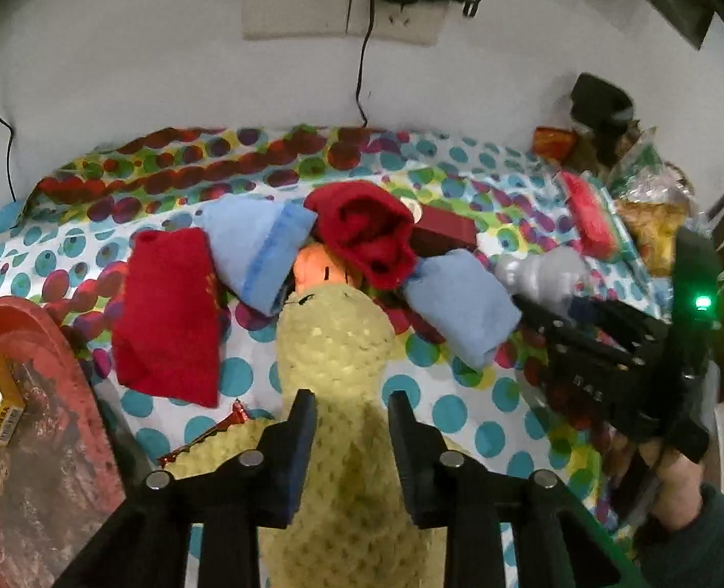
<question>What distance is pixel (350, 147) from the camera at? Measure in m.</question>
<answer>0.267 metres</answer>
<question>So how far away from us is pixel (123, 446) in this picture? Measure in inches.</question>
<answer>5.2 inches</answer>
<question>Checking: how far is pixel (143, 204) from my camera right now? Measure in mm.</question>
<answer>223 millimetres</answer>
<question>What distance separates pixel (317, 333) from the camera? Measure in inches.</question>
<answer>5.3 inches</answer>
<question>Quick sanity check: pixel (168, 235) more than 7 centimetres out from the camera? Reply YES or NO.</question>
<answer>YES</answer>
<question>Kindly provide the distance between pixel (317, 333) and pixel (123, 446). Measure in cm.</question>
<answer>14.7 centimetres</answer>
